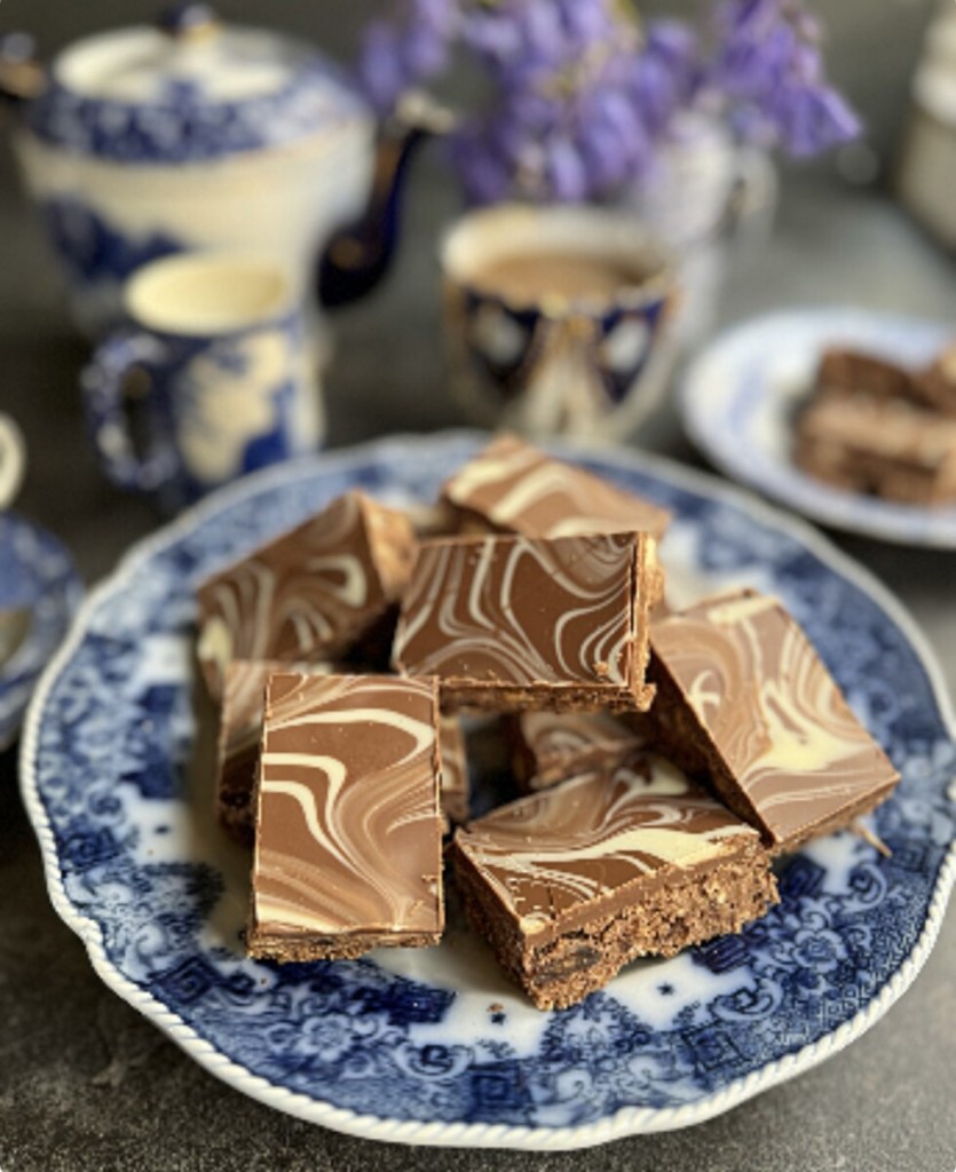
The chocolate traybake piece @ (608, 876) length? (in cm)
About 7.5 cm, I think.
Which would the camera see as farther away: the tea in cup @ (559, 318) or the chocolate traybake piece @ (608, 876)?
The tea in cup is further away.
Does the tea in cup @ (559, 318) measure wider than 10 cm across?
No
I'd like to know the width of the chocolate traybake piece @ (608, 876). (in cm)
It's about 4.8 cm across.
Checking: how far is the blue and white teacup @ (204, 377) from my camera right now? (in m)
Roughly 0.583 m from the viewpoint.
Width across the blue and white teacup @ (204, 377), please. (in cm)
8.9 cm, roughly.
